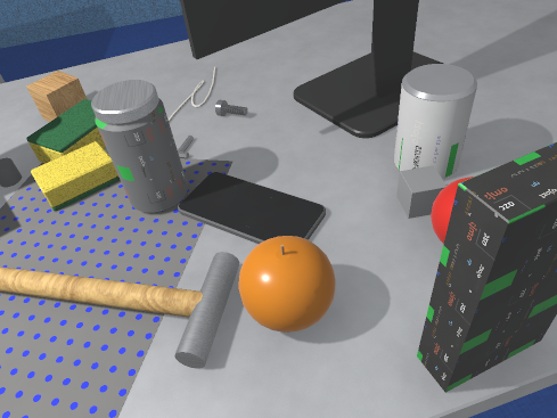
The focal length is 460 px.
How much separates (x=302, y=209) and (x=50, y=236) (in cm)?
29.4

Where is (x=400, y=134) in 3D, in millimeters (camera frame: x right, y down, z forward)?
(136, -82, 516)

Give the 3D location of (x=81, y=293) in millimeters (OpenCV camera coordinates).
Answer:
(-189, 81, 429)

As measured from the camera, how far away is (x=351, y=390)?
0.359 meters

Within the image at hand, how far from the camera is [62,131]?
613mm

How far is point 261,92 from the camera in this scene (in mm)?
719

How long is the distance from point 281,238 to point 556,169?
0.676 feet

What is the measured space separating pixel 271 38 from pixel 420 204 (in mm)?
523

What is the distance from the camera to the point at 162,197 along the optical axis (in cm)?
51.7

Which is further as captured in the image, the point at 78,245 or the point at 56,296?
the point at 78,245

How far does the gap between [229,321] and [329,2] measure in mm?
385

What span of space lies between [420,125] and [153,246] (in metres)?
0.313

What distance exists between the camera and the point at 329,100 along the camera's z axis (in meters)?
0.663

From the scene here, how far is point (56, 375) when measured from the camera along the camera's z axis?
39.1cm

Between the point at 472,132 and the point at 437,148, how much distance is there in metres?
0.127

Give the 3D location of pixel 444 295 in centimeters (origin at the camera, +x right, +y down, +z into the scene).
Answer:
(10.9, 5.7, 30.1)

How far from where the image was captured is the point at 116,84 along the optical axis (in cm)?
48.2

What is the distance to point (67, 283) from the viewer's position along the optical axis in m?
0.435

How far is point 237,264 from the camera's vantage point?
0.445m
